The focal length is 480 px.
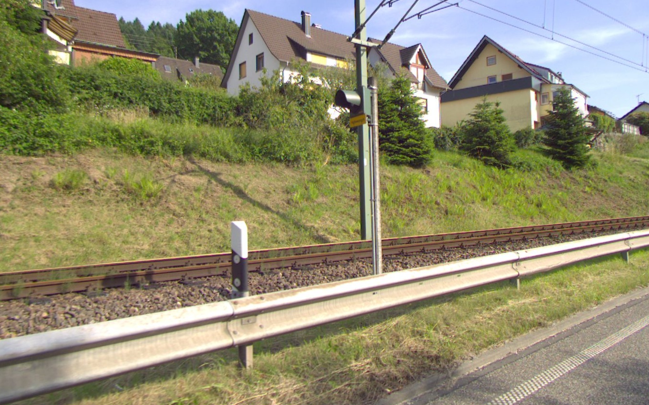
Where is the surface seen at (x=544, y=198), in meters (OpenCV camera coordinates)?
(11.52, -0.23, 25.73)

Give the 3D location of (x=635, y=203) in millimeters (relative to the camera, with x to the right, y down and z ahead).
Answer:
(19481, 71, 31038)

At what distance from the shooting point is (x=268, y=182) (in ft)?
56.4

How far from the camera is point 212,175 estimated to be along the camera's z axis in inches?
631

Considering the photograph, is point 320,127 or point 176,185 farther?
point 320,127

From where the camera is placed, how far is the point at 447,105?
59.8m

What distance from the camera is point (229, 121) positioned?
18662 mm

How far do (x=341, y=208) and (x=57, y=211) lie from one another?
29.9 ft

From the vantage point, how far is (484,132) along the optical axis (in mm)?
28781

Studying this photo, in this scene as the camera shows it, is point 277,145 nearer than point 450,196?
Yes

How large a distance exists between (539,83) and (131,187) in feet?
175

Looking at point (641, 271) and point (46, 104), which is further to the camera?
point (46, 104)

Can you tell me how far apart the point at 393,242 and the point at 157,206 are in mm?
6815

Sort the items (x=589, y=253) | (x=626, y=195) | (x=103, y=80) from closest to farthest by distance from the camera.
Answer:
(x=589, y=253)
(x=103, y=80)
(x=626, y=195)

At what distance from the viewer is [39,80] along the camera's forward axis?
14.6m

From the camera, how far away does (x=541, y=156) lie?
31812mm

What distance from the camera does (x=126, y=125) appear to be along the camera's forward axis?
1564 centimetres

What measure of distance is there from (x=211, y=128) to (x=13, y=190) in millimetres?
8006

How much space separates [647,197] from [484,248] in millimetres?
29104

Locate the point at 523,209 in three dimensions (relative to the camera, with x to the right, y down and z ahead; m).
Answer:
(9.30, 0.31, 22.94)

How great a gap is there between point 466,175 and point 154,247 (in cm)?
1769

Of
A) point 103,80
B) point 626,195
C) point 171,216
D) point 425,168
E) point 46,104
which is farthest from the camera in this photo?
point 626,195

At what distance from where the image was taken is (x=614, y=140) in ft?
153
